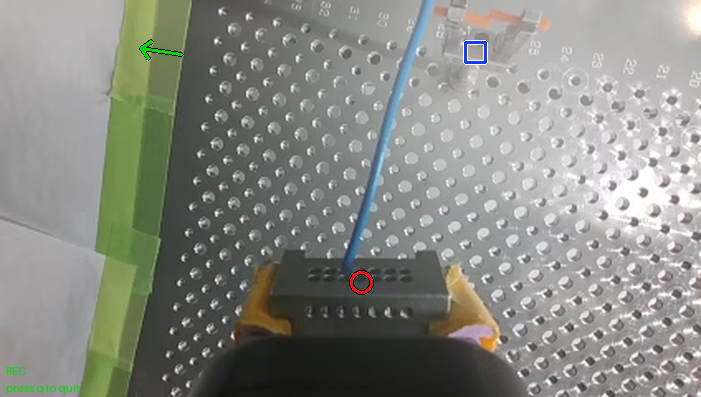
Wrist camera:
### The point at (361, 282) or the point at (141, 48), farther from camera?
The point at (141, 48).

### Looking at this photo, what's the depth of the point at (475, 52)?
21.2 centimetres.

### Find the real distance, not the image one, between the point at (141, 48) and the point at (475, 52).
25.7 centimetres.

